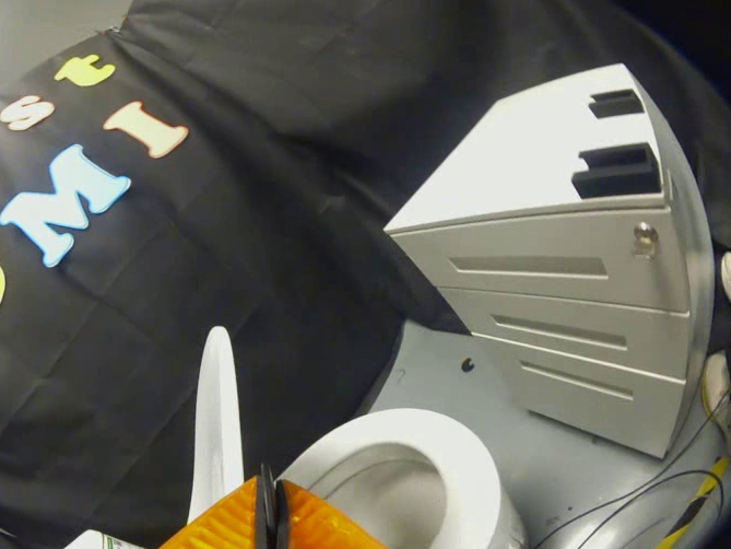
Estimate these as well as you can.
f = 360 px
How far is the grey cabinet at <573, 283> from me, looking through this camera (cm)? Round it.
about 31cm
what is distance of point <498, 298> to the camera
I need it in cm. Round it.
about 44cm
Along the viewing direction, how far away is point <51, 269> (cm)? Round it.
about 71cm
